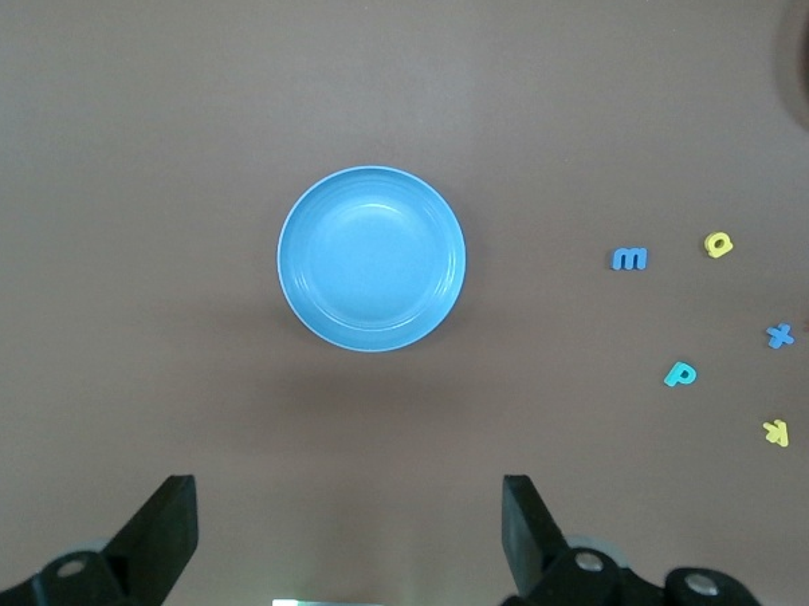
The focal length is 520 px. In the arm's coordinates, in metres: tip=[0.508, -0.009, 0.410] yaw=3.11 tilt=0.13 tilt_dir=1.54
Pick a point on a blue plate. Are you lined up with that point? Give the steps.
Blue plate: at (372, 251)
Spot straight below the gripper: (373, 264)
Offset right in the picture ~ 0.000 m
Offset up in the picture ~ 0.014 m
Picture right, in the arm's axes = (cos(yaw), sin(yaw)) = (cos(3.11), sin(3.11)) = (-1.000, 0.032)
Picture up, in the arm's axes = (-sin(yaw), cos(yaw)) = (-0.032, -1.000)
Move = offset right * picture right + offset up * picture up = 0.000 * (-1.000, 0.032) + 0.014 * (-0.032, -1.000) = (0.000, -0.014) m
Target = tip + move = (0.508, -0.009) + (0.000, -0.014) = (0.508, -0.023) m
Distance to move = sqrt(0.000**2 + (-0.014)**2) = 0.014 m
Lined up (within 0.02 m)? 0.014 < 0.02, so yes
